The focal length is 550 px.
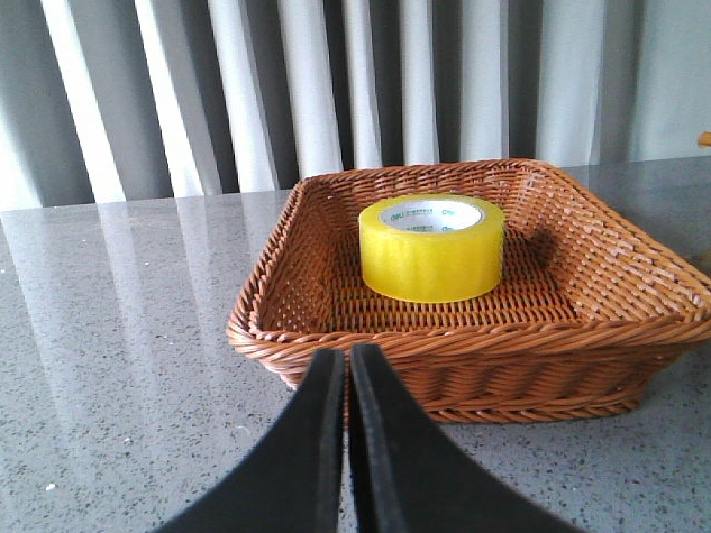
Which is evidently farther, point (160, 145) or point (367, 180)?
point (160, 145)

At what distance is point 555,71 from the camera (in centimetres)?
69.1

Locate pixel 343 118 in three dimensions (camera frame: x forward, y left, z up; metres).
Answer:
(0.731, 0.017, 0.199)

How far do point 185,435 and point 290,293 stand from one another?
10.3 centimetres

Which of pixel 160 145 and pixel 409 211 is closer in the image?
pixel 409 211

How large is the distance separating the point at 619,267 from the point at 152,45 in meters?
0.60

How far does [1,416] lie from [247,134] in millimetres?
480

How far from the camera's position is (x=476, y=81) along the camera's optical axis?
699mm

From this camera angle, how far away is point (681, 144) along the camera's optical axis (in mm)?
727

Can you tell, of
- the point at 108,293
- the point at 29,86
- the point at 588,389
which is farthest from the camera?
the point at 29,86

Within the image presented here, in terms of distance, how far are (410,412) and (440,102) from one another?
27.88 inches

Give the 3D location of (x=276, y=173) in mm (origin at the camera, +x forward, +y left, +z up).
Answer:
(764, 110, 130)

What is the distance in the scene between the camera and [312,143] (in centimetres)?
73.4

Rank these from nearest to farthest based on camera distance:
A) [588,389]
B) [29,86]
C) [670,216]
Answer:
[588,389]
[670,216]
[29,86]

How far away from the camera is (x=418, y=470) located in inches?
2.72

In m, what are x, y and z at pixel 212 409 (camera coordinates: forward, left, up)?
(0.325, 0.083, -0.082)

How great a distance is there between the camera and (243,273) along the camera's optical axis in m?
0.50

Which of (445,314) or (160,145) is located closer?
(445,314)

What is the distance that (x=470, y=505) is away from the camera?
6.3 centimetres

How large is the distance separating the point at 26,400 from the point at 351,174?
1.073ft

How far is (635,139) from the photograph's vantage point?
735mm

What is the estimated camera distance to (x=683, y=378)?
1.026 ft

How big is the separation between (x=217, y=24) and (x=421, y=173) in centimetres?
34.7
